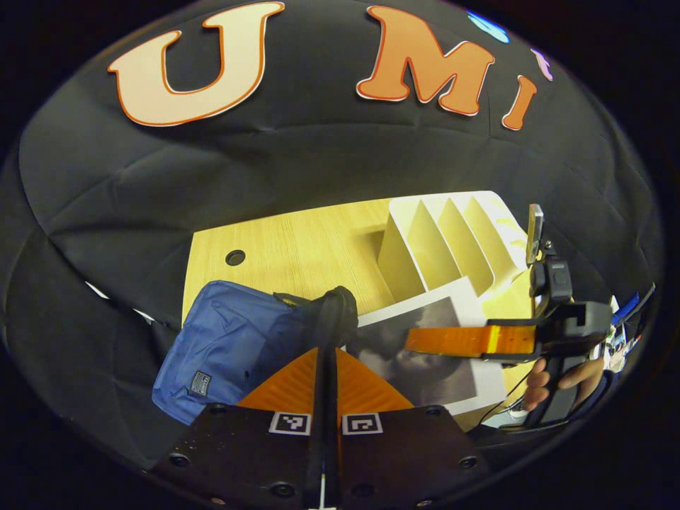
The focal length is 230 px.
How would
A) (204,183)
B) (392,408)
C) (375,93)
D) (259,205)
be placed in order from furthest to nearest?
(259,205)
(204,183)
(375,93)
(392,408)

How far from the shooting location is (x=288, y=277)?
549 mm

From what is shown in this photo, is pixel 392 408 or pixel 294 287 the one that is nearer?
pixel 392 408

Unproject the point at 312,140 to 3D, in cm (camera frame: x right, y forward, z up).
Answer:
(-5.8, 45.5, 29.7)

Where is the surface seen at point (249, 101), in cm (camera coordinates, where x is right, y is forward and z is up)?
(-16.2, 31.3, 33.6)

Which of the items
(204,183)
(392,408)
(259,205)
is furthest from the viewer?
(259,205)

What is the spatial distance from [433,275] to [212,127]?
60.3 cm

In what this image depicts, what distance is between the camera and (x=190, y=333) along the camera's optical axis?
1.017 ft

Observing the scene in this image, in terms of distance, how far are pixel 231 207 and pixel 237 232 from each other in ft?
0.320

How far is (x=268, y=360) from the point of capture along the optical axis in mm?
306

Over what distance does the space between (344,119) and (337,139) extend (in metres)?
0.065

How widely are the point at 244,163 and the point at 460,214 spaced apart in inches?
20.66

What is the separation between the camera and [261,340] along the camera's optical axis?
0.326 metres

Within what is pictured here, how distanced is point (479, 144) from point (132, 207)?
3.467 ft

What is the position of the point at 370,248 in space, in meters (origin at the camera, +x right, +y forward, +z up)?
(0.083, 0.618, 0.019)

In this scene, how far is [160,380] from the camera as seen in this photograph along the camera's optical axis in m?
0.233

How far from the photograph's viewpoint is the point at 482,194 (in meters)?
0.533

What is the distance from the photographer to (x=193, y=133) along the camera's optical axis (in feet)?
1.089

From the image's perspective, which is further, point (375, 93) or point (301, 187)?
point (301, 187)

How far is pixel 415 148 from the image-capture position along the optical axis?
21.52 inches

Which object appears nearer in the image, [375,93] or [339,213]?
[375,93]

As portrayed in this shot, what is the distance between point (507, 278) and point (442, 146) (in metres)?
0.450

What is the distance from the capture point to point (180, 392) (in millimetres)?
230
